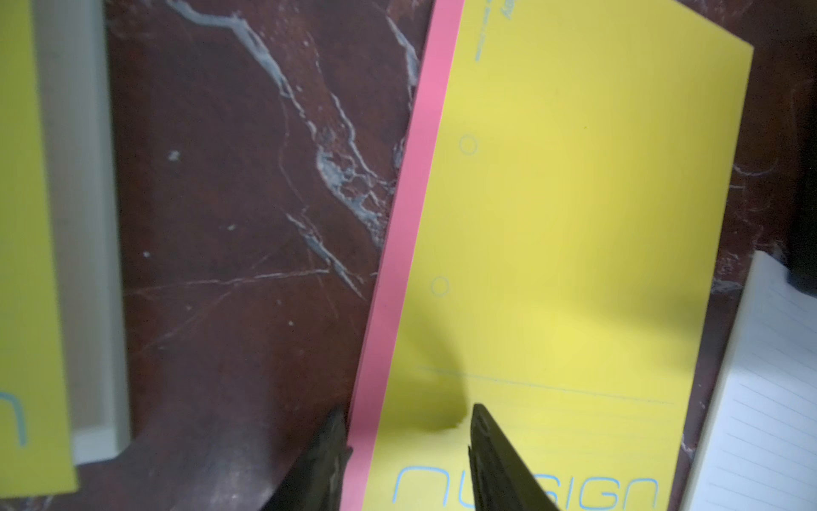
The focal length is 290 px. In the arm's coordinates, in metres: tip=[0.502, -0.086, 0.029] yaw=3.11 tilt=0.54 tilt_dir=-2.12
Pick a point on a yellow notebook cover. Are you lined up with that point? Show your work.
Yellow notebook cover: pixel (549, 323)
Going straight down, the gripper lands at: (403, 407)
Error right in the image: about 0.058 m
Error up in the image: about 0.024 m
Image right, in the arm's axes = (cos(yaw), sin(yaw)) = (cos(3.11), sin(3.11)) = (-1.000, 0.032)
Image up, in the arm's axes = (-sin(yaw), cos(yaw)) = (-0.032, -1.000)
Move = error right * image right + error up * image up = 0.058 * (-1.000, 0.032) + 0.024 * (-0.032, -1.000) = (-0.059, -0.022) m
New position = tip + move = (0.502, -0.086) + (-0.059, -0.022) = (0.443, -0.108) m
Distance to move = sqrt((-0.059)^2 + (-0.022)^2) = 0.063 m
Lined up (within 0.02 m)? 0.063 >= 0.02, so no
